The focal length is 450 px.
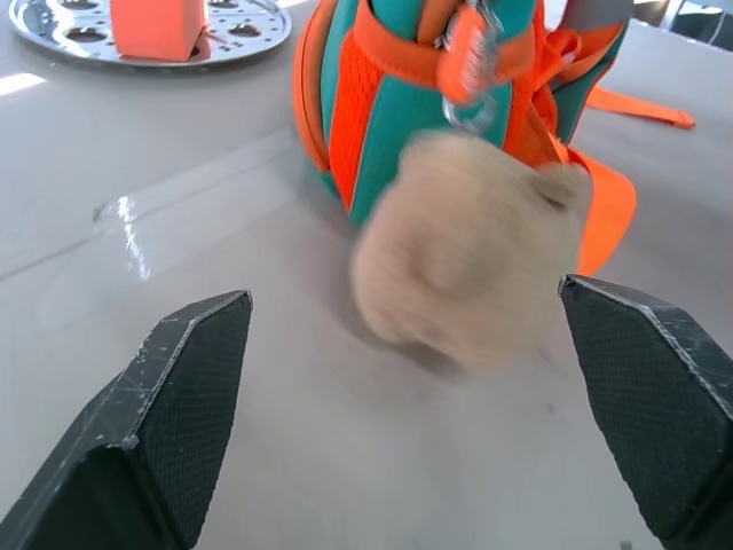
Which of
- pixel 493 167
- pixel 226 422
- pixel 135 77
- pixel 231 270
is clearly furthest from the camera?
pixel 135 77

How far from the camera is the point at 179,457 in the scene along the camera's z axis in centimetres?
6.6

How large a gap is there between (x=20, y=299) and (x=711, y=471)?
22.5cm

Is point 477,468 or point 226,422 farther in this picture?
point 477,468

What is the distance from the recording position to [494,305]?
14.5 cm

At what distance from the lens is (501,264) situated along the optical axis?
5.51 inches

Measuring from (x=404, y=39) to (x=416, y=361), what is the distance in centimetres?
11.7

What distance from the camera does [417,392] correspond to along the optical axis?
0.172 meters

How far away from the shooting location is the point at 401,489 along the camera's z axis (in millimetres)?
148

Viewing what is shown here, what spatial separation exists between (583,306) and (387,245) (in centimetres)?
6.9

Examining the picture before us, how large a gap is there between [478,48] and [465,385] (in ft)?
0.388

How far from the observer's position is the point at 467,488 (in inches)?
5.90

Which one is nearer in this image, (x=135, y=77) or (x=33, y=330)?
(x=33, y=330)

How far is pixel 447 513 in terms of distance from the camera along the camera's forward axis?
14.4 cm

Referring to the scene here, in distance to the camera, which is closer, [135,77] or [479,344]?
[479,344]

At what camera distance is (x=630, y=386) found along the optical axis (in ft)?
0.254

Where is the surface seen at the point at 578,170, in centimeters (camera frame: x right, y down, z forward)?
(6.8, -3.4, 14.4)

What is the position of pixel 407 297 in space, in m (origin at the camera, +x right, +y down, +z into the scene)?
(0.013, 0.007, 0.151)

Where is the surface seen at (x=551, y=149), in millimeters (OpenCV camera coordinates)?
(81, -56, 199)

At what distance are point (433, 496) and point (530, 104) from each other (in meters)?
0.158

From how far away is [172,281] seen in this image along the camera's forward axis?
20.0cm

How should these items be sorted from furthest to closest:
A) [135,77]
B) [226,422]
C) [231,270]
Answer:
[135,77]
[231,270]
[226,422]
